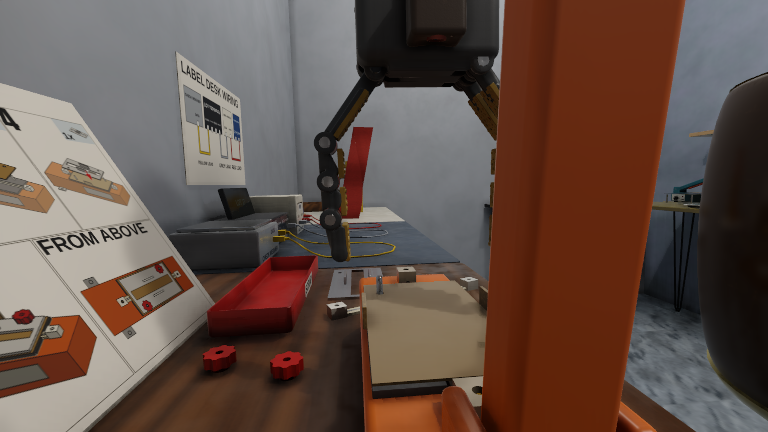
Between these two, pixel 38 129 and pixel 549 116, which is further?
pixel 38 129

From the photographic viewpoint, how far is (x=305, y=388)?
0.266 meters

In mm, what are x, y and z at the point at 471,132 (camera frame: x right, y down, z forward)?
(621, -592, 2361)

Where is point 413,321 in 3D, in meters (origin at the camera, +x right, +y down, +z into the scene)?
(0.021, 0.076, 0.239)

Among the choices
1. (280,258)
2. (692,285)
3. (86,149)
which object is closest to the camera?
(86,149)

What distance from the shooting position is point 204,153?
0.876m

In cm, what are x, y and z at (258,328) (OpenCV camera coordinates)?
(-13.6, 12.2, 36.1)

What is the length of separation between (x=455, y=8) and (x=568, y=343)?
0.592 feet

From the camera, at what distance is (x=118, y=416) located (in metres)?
0.238

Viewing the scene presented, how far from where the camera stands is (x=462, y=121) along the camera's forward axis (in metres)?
2.349

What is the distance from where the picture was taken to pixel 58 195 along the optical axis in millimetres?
304

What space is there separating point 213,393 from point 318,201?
2.090 metres

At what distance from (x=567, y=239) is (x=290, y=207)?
42.11 inches

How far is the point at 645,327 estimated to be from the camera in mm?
2008

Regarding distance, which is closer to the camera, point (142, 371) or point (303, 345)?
point (142, 371)

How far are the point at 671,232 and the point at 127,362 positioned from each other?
3054 mm

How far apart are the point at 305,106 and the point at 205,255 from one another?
1801 mm

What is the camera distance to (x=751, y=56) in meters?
1.847

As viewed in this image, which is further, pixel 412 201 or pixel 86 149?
pixel 412 201

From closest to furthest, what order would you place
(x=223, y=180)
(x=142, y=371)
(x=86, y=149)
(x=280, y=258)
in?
(x=142, y=371)
(x=86, y=149)
(x=280, y=258)
(x=223, y=180)

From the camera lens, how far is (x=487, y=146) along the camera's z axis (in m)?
2.381

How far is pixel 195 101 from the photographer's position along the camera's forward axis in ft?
2.741

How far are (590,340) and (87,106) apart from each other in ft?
2.211
